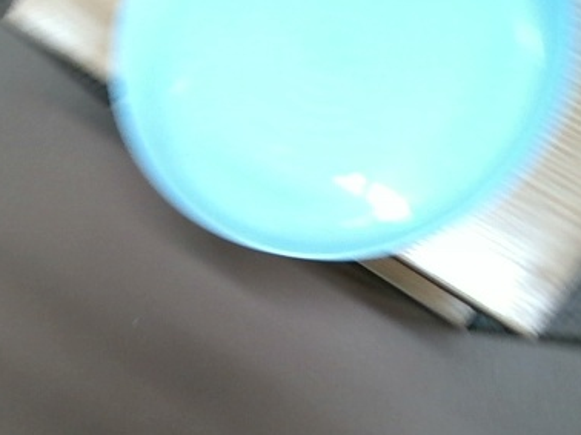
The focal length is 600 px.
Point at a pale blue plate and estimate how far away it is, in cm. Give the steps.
Pixel: (348, 43)
Edge pixels: (112, 65), (575, 65)
Apparent span = 575 − 112 = 463 px
Real span ≈ 18.5 cm
Distance = focal length × real span / apparent span = 600 × 18.5 / 463 = 24.0 cm
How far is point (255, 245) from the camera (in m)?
0.241
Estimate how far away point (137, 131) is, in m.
0.261
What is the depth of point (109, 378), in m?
0.442
